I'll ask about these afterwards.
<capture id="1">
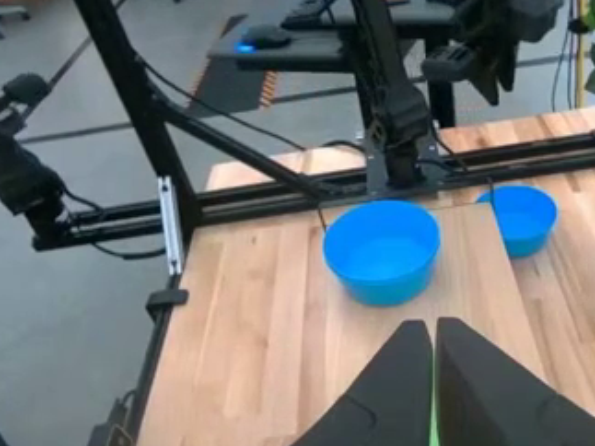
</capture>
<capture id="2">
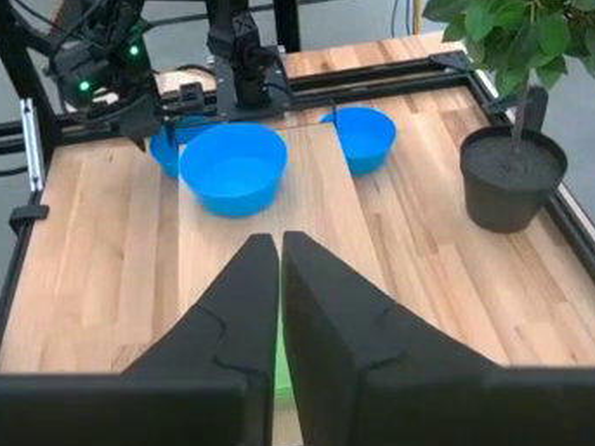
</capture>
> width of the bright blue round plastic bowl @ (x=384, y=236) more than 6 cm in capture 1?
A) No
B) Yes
B) Yes
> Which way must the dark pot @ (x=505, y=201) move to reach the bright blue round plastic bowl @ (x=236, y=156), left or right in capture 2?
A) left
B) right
A) left
